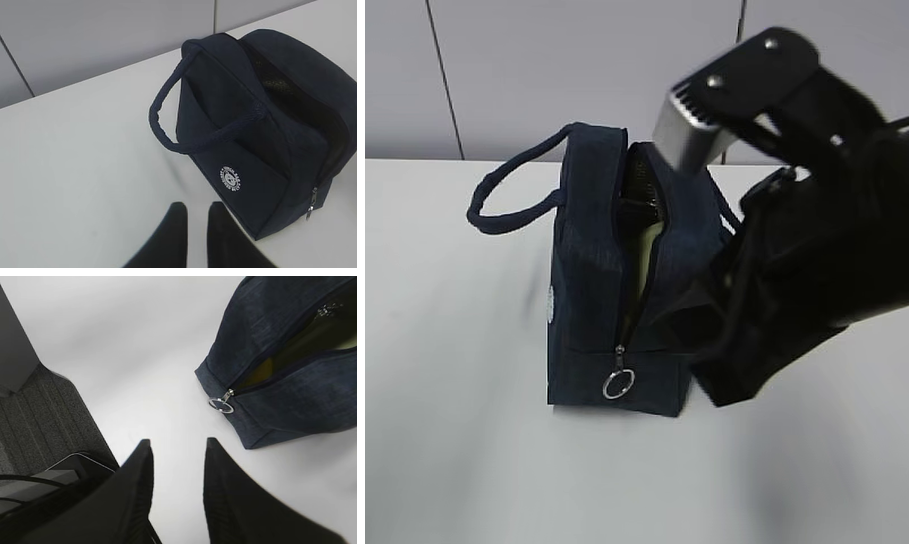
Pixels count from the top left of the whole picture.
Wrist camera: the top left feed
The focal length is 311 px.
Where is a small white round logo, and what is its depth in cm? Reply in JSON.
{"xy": [230, 178], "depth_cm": 37.5}
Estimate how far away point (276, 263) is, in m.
0.398
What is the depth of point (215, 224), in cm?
9.8
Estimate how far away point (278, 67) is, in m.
0.351
